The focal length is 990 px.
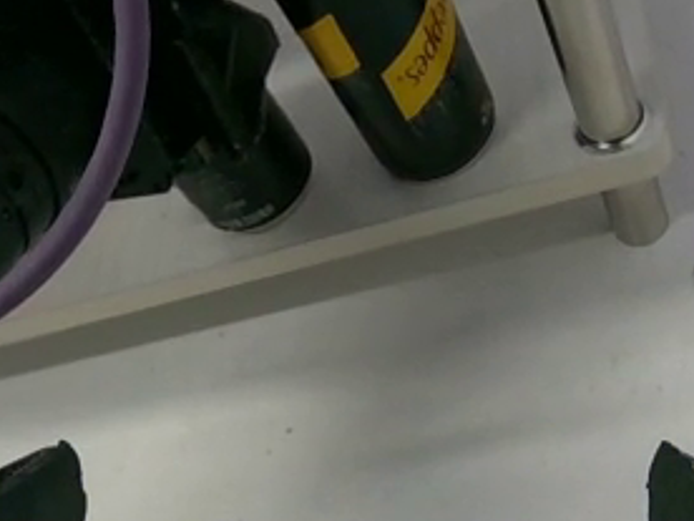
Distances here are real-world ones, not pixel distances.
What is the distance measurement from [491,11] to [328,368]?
0.602 feet

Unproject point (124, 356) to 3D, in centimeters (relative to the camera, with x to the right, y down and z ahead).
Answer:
(-11.8, 5.2, 53.1)

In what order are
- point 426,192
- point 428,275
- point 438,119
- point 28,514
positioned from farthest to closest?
point 428,275 > point 426,192 > point 438,119 > point 28,514

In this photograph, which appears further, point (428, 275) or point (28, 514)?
point (428, 275)

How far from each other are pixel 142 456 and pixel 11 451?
8.8 centimetres

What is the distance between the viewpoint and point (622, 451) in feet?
1.247

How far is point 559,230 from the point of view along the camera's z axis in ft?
1.506

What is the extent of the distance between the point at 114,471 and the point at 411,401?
0.157 m

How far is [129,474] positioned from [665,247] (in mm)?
275

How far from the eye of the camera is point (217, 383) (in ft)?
1.614

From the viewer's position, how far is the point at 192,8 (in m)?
0.341

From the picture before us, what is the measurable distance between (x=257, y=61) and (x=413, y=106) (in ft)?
0.203

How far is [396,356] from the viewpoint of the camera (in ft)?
1.493

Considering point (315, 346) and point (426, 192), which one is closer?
point (426, 192)

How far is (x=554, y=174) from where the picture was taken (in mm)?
393

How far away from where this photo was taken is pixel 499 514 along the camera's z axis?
15.20 inches

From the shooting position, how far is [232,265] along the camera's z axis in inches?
17.50

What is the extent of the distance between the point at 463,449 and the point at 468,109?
0.140 meters

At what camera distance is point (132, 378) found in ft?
1.706

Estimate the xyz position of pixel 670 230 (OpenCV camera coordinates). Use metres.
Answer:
(0.143, -0.013, 0.433)

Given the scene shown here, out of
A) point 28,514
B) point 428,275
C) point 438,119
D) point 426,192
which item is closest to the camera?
point 28,514

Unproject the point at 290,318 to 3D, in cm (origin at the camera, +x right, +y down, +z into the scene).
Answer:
(-2.8, 3.0, 49.7)

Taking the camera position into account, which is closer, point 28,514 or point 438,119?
point 28,514
